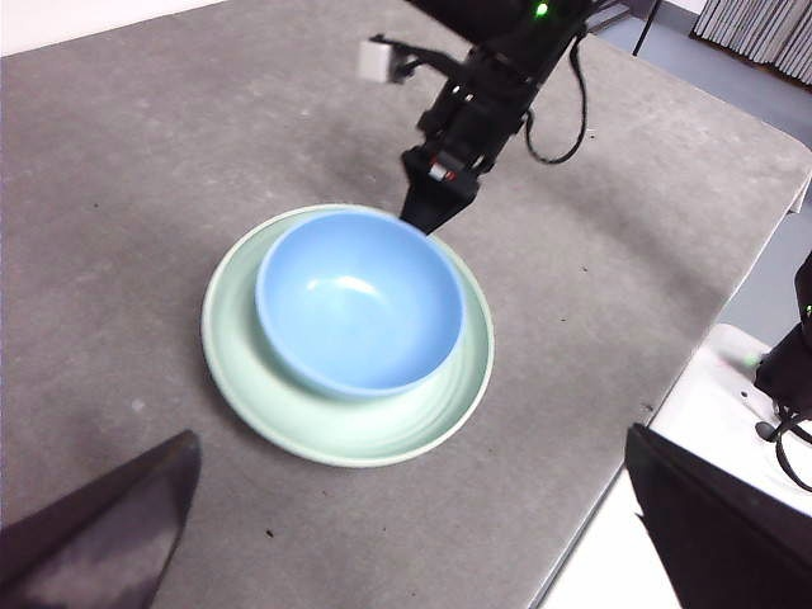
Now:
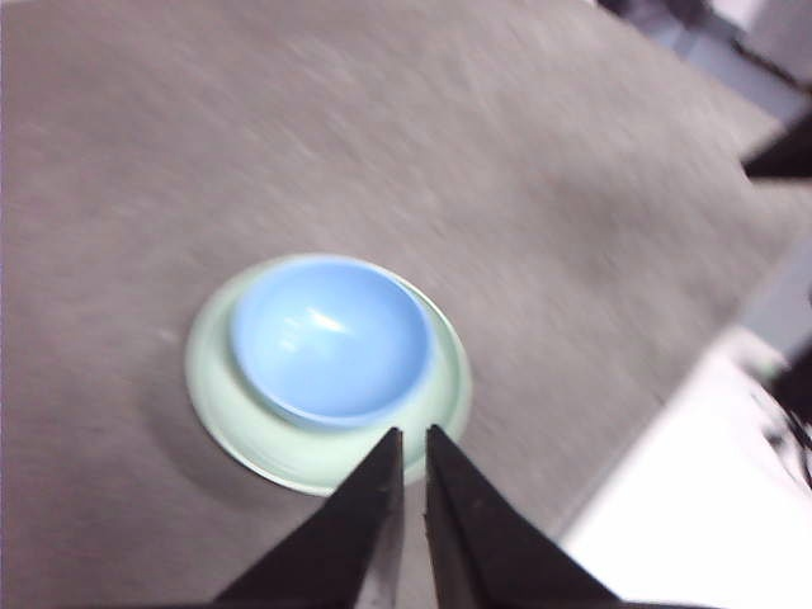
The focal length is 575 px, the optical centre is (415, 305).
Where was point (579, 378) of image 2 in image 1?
[566, 397]
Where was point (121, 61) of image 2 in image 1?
[71, 122]
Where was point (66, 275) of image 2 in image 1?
[28, 352]
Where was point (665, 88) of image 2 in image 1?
[623, 89]
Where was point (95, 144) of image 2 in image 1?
[50, 210]
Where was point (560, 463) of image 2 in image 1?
[555, 489]
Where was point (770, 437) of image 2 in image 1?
[768, 436]
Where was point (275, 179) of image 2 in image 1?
[239, 226]
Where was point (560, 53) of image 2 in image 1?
hidden
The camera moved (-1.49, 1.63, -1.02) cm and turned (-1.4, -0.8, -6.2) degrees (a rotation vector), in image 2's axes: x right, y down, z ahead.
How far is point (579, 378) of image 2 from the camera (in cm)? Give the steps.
Same point in image 1: (566, 397)
Lens distortion: small
Corrected for the turn = (566, 397) rotated by (1.4, 0.8, 6.2) degrees = (564, 399)
Parallax in y = 399 - 378 = 21 px
Pixels from centre = 399 - 305 = 94 px
Depth = (focal length * move down - pixels from centre * move ahead) / parallax = (575 * 1.63 - 94 * (-1.02)) / 21 = (937.25 - (-95.88)) / 21 = 1033.13 / 21 = 49.2 cm
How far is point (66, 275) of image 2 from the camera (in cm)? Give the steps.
Same point in image 1: (28, 352)
Lens distortion: small
Corrected for the turn = (28, 352) rotated by (1.4, 0.8, 6.2) degrees = (38, 296)
Parallax in x = 38 - 66 = -28 px
Pixels from centre = 38 - 415 = -377 px
Depth = (focal length * move right - pixels from centre * move ahead) / parallax = (575 * (-1.49) - (-377) * (-1.02)) / (-28) = (-856.75 - 384.54) / (-28) = -1241.29 / (-28) = 44.3 cm
